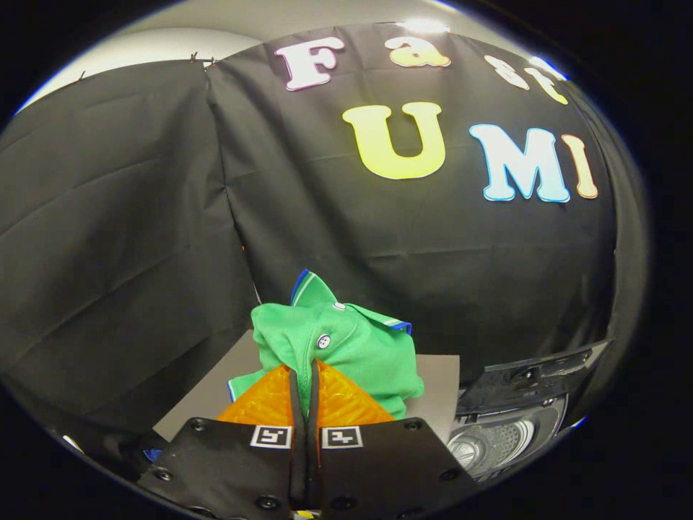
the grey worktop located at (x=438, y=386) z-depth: 252 millimeters.
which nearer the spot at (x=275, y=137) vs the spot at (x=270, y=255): The spot at (x=275, y=137).
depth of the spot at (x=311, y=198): 701 millimeters.
